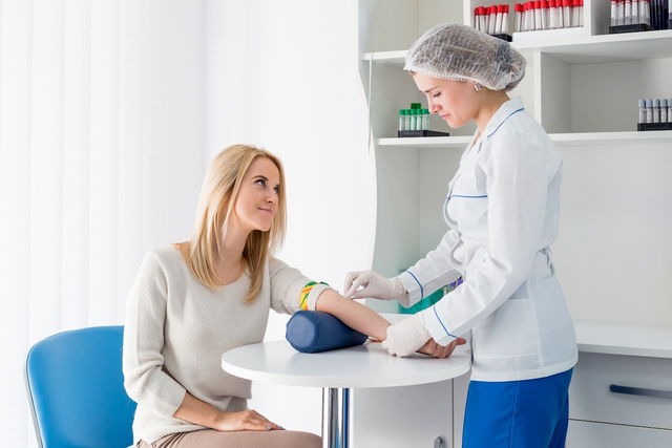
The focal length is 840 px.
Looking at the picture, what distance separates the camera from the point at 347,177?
10.3ft

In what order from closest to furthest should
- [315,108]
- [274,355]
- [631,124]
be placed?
1. [274,355]
2. [631,124]
3. [315,108]

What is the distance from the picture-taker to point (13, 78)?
8.08 ft

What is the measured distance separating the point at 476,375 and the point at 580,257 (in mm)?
975

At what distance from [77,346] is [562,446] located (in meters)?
1.17

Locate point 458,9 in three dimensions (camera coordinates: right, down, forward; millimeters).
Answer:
(407, -713, 2803)

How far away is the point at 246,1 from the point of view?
3295 millimetres

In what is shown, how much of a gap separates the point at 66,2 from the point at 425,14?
1169 millimetres

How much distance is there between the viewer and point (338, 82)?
314 centimetres

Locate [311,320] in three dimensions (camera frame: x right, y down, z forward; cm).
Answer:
(-5, 21, 181)

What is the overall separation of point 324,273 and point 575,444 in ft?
4.43

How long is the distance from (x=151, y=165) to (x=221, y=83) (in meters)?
0.51

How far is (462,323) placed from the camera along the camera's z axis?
169cm

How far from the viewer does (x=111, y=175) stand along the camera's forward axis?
283 centimetres

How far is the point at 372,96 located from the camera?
2.57m

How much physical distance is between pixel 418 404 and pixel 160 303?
695 millimetres

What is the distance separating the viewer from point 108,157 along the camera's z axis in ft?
9.23

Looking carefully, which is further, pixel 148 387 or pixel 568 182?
pixel 568 182

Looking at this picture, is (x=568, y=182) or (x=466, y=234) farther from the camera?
(x=568, y=182)

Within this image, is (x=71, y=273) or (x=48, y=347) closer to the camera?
(x=48, y=347)

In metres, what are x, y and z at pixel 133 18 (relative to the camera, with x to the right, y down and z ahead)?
(-0.70, -0.72, 2.94)

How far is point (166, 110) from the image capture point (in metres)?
3.12

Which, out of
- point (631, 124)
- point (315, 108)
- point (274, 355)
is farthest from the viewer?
point (315, 108)
